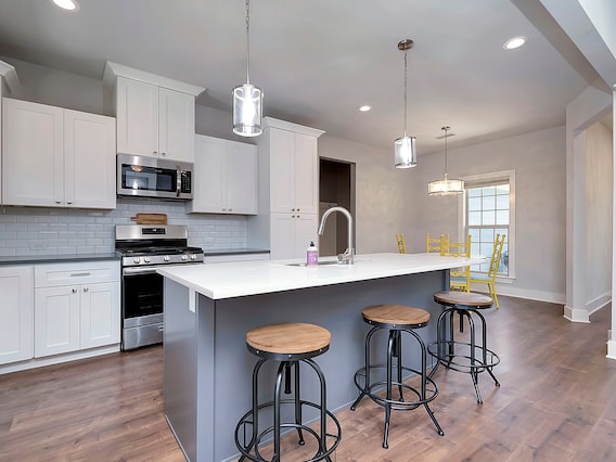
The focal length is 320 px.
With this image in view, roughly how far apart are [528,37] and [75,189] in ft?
13.8

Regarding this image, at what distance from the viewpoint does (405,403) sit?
68.9 inches

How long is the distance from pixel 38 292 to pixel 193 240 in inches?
66.6

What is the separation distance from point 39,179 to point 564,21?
4119 millimetres

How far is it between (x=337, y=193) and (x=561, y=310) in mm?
4784

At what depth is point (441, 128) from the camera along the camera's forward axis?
515 cm

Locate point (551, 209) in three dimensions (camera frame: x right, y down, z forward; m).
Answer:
(3.86, -0.34, 5.35)

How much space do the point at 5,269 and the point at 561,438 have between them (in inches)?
153

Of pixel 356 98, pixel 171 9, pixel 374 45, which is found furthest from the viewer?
pixel 356 98

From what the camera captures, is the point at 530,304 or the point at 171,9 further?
the point at 530,304

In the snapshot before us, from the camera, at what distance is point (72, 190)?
2937mm

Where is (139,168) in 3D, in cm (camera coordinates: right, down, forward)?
(-175, -64, 327)

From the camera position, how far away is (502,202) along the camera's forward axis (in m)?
5.99

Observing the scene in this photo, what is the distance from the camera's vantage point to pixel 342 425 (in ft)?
6.27

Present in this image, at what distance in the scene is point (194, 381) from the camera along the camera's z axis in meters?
1.51

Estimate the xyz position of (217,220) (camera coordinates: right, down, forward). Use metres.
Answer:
(-1.20, -0.14, 4.22)

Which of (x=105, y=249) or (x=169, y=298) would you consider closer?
(x=169, y=298)

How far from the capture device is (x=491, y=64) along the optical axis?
10.6 ft

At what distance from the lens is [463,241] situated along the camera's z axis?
636cm

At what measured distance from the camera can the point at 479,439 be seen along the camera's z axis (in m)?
1.82

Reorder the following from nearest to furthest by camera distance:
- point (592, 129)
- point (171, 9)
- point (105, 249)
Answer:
1. point (171, 9)
2. point (105, 249)
3. point (592, 129)

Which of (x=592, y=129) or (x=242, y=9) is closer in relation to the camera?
(x=242, y=9)

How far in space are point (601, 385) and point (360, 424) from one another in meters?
1.95
